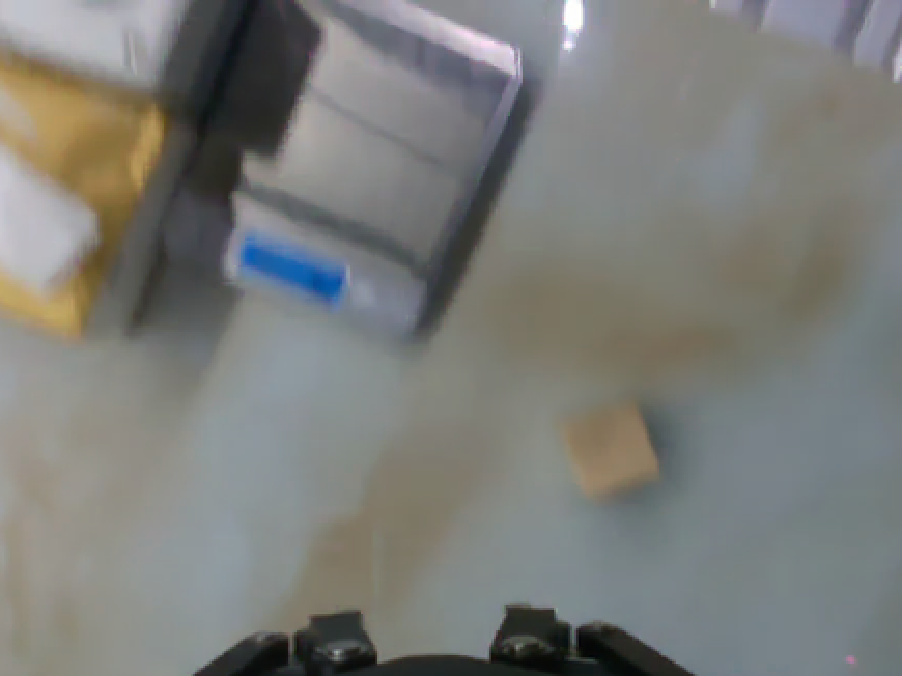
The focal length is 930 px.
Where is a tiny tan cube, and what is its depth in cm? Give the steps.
Location: (606, 442)
Endpoints: (597, 411), (624, 490)
Apparent size = √((624 − 597)² + (490 − 411)²) = 83 px
Real size ≈ 3.2 cm
Depth = focal length × real size ÷ apparent size = 930 × 3.2 ÷ 83 = 35.9 cm
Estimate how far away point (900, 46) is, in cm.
37.6
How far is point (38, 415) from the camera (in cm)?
37.4
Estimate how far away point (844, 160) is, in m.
0.373
